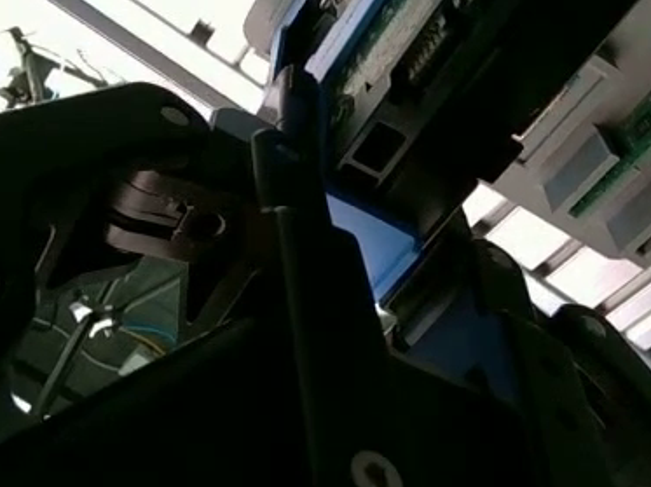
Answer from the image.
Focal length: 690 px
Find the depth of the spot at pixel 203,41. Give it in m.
0.296 m
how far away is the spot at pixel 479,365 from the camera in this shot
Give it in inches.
4.2 in
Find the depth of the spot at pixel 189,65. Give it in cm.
30.1 cm
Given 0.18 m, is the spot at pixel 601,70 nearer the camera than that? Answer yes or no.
no
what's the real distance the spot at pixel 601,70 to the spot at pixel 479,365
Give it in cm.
20.1 cm
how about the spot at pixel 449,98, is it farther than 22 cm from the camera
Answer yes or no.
no
